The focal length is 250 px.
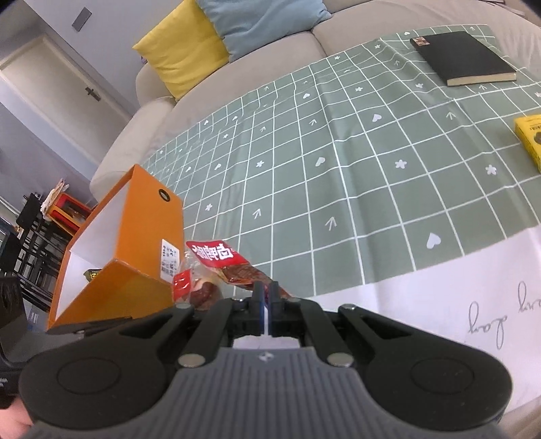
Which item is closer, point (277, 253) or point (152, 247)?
point (277, 253)

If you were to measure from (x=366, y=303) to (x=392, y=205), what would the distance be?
10.0cm

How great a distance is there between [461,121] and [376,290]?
0.23 metres

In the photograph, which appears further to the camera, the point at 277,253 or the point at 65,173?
the point at 65,173

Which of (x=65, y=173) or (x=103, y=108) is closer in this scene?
(x=65, y=173)

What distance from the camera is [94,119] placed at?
2.16 metres

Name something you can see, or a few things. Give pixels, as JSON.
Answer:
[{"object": "wrapper", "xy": [244, 274]}]

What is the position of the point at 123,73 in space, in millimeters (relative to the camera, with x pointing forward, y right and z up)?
(1228, -931, 1008)

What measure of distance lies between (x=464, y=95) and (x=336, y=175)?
23.2cm

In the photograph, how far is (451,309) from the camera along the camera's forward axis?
153 millimetres

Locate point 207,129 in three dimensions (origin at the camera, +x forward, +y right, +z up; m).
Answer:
(0.594, -0.147, 0.247)

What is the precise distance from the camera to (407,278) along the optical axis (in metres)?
0.19

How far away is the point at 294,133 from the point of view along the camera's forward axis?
383 millimetres

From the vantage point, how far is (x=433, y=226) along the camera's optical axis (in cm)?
19.5

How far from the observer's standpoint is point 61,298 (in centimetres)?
36.9

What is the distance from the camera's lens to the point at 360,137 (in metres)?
0.30

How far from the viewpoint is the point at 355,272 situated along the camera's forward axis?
21.7cm

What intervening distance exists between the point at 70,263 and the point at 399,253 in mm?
605
